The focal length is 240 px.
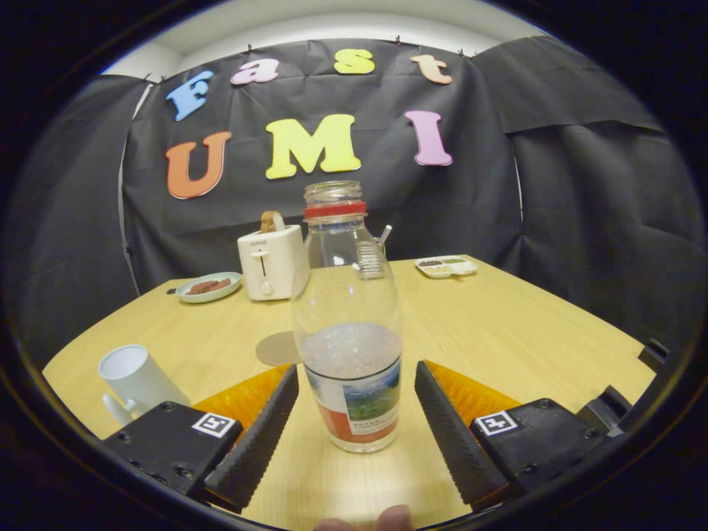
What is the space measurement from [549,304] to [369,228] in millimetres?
614

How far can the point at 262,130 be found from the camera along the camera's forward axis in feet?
2.500

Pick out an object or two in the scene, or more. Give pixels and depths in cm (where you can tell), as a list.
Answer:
- white cup (136, 377)
- round brown coaster (277, 349): 30.5 cm
- green plate (210, 286)
- clear plastic bottle (349, 325)
- white divided dish (445, 266): 58.3 cm
- wooden table (524, 332): 28.1 cm

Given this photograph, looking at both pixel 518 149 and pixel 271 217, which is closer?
pixel 271 217

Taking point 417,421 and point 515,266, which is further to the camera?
point 515,266

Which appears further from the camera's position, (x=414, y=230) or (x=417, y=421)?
(x=414, y=230)

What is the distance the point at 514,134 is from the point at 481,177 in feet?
1.128

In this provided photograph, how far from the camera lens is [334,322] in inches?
4.40

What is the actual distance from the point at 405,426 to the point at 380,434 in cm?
5.5

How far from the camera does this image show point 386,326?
0.384 feet

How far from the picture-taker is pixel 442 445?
2.94 inches

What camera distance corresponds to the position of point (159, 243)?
800 mm

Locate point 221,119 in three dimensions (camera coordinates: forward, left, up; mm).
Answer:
(744, 572, 734)

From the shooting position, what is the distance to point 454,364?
0.249 metres

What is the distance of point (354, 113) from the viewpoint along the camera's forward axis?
76.3 centimetres

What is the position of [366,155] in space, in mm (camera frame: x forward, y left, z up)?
(782, -45, 452)

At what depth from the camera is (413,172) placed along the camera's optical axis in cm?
79.0

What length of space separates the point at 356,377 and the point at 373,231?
2.425ft
